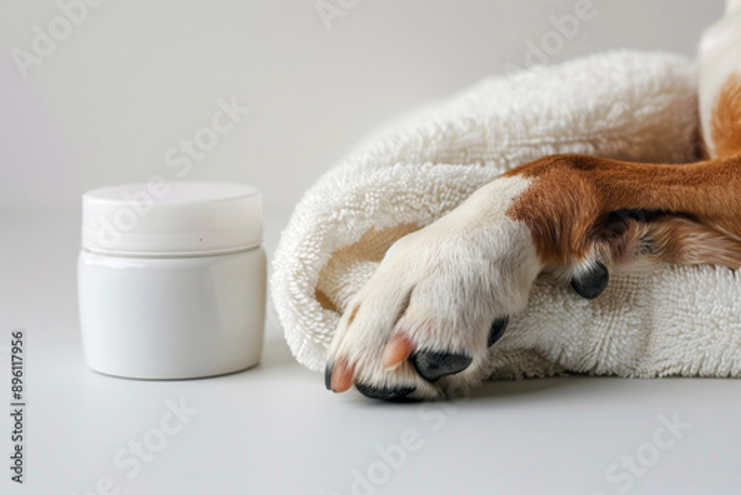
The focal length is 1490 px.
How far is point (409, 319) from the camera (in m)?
0.466
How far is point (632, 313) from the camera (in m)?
0.513
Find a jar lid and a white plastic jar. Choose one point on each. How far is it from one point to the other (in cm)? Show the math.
Jar lid: pixel (172, 218), depth ~ 51.5 cm
White plastic jar: pixel (172, 279), depth ~ 51.8 cm
Gap across the image ~ 2.1 cm
Depth gap = 51.8 - 51.5 = 0.3 cm
Straight-line distance = sqrt(gap across the image**2 + depth gap**2) = sqrt(2.1**2 + 0.3**2) = 2.1 cm
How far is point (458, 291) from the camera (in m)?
0.469
